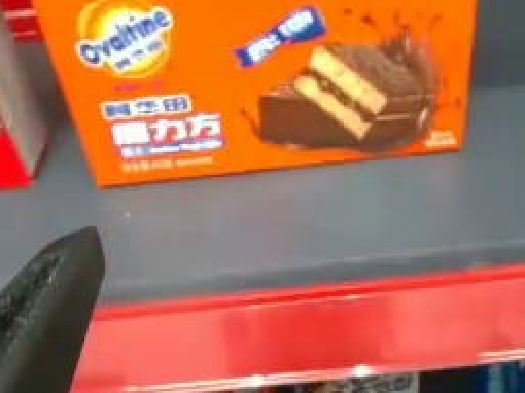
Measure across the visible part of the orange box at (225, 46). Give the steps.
Physical span: about 17.0 cm
Opposite edges: (54, 64), (472, 22)
Apparent span = sqrt((472 - 54)^2 + (64 - 22)^2) = 420 px
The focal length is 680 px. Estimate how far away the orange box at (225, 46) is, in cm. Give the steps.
Distance = focal length * physical span / apparent span = 680 * 17.0 / 420 = 27.5 cm
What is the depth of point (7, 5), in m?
0.413
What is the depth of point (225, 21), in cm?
26.5
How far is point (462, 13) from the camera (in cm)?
27.2
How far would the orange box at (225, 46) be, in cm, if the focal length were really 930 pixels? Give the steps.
Distance = focal length * physical span / apparent span = 930 * 17.0 / 420 = 37.6 cm
